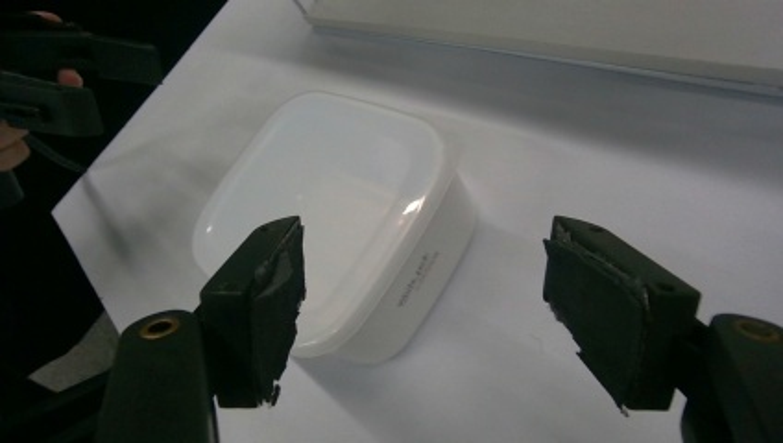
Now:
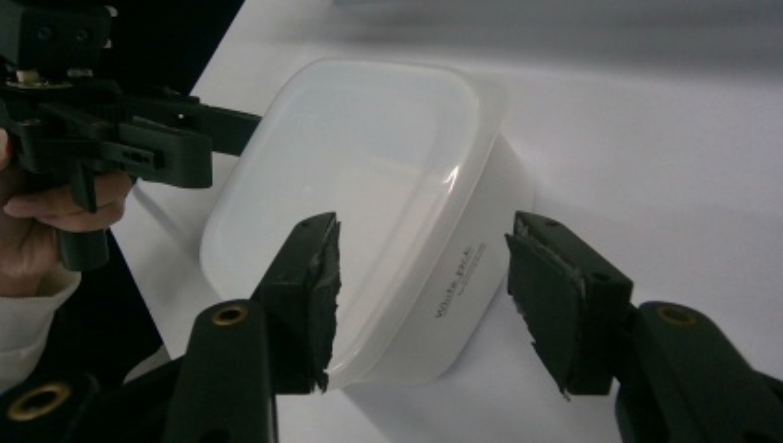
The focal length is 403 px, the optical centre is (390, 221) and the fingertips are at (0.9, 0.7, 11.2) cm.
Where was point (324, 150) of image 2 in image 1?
[312, 167]
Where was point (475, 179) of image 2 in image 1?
[437, 203]
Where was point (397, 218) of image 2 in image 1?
[375, 227]
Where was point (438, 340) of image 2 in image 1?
[397, 323]
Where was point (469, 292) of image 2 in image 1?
[425, 287]
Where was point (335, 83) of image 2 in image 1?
[325, 113]
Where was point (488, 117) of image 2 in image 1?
[449, 158]
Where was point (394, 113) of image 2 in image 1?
[375, 145]
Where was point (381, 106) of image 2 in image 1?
[364, 138]
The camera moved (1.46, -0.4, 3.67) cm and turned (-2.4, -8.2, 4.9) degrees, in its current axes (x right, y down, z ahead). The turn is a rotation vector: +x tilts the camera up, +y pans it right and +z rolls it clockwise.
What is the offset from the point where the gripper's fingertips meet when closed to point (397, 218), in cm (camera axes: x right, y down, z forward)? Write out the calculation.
Same point in image 1: (375, 227)
Lens distortion: small
Without the rotation = (375, 227) rotated by (2.4, 8.2, -4.9) degrees = (433, 209)
Disparity in x = 433 - 397 = 36 px
Pixels from centre = 433 - 390 = 43 px
Depth = (focal length * move right - pixels from centre * move ahead) / disparity = (403 * 1.46 - 43 * 3.67) / 36 = (588.38 - 157.81) / 36 = 430.57 / 36 = 12.0 cm
Right of the camera = (x - centre x) * depth / focal length = (397 - 390) * 12.0 / 403 = 0.2 cm
Down from the camera = (y - centre y) * depth / focal length = (218 - 221) * 12.0 / 403 = -0.1 cm
Offset = (right, down, depth) - fingertips = (0.2, -0.1, 12.0) - (0.9, 0.7, 11.2) = (-0.7, -0.8, 0.8) cm
Is that point where the fingertips would close? maybe
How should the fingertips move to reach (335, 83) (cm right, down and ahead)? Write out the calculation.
Same point in image 1: (325, 113)
Lens distortion: small
Without the rotation = (325, 113) rotated by (2.4, 8.2, -4.9) degrees = (373, 100)
Disparity in x = 373 - 335 = 38 px
Pixels from centre = 373 - 390 = -17 px
Depth = (focal length * move right - pixels from centre * move ahead) / disparity = (403 * 1.46 - (-17) * 3.67) / 38 = (588.38 - (-62.39)) / 38 = 650.77 / 38 = 17.1 cm
Right of the camera = (x - centre x) * depth / focal length = (335 - 390) * 17.1 / 403 = -2.3 cm
Down from the camera = (y - centre y) * depth / focal length = (83 - 221) * 17.1 / 403 = -5.9 cm
Offset = (right, down, depth) - fingertips = (-2.3, -5.9, 17.1) - (0.9, 0.7, 11.2) = (-3.2, -6.6, 5.9) cm
Is that point where the fingertips would close? no
